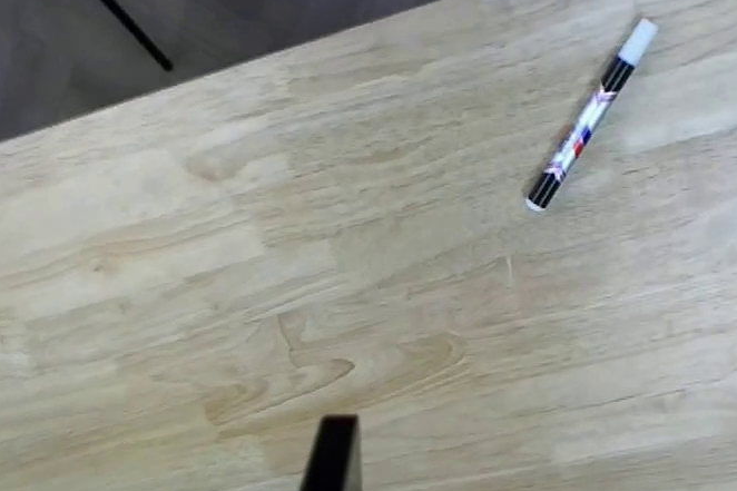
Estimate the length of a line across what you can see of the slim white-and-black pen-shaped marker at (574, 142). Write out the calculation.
Actual size ≈ 14.7 cm
Edge pixels: (531, 210), (651, 22)
Size in the image = √((651 − 531)² + (210 − 22)²) = 223 px
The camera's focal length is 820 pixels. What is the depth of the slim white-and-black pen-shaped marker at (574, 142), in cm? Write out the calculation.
Distance = focal length × actual size / size in the image = 820 × 14.7 / 223 = 54.1 cm
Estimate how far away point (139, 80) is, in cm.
129.0
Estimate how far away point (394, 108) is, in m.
0.590
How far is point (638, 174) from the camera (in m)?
0.598
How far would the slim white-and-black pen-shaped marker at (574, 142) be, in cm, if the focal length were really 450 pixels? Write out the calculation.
Distance = focal length × actual size / size in the image = 450 × 14.7 / 223 = 29.7 cm
